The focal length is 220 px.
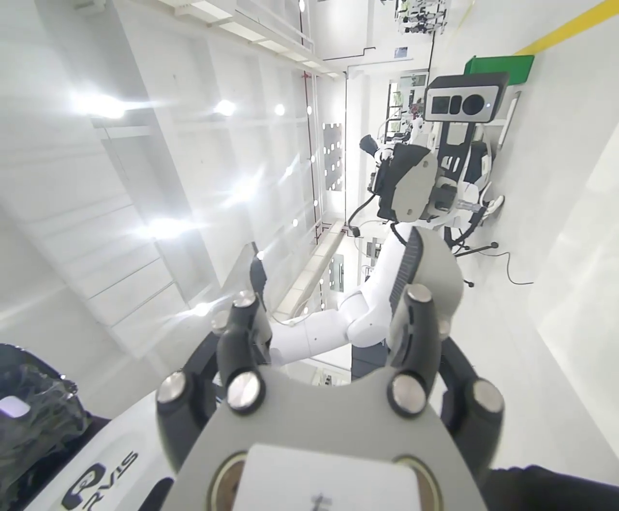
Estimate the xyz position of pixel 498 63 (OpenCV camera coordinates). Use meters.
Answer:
(1.435, -1.477, 1.816)

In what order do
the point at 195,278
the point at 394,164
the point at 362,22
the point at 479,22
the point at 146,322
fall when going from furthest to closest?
the point at 362,22 > the point at 195,278 > the point at 146,322 > the point at 479,22 > the point at 394,164

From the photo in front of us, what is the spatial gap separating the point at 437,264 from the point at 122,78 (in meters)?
6.409

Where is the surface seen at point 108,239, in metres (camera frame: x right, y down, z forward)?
(-4.239, 0.014, 4.165)

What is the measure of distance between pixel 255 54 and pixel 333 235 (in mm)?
6524

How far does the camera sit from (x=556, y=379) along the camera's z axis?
1173 millimetres

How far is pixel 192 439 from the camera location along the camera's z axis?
6.2 cm

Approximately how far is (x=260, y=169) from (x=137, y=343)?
5.258 metres

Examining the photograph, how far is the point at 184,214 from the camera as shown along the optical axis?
499.1 centimetres

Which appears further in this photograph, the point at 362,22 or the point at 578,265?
the point at 362,22

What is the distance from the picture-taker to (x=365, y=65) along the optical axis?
7645mm

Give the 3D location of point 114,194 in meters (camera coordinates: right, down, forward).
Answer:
(-4.165, -0.871, 4.203)

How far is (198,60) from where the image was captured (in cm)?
491.7

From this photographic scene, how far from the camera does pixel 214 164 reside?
5.362 meters

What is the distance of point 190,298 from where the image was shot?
5525mm

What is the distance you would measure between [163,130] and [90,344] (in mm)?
4369

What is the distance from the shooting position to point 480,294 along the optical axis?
2194mm

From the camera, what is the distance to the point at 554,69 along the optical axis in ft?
4.873

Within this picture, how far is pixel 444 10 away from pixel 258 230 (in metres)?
7.393

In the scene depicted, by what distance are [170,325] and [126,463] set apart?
6415mm

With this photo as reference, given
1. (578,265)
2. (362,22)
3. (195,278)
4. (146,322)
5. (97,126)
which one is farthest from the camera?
(362,22)

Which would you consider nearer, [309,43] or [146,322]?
[146,322]

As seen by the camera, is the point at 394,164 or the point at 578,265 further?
the point at 578,265
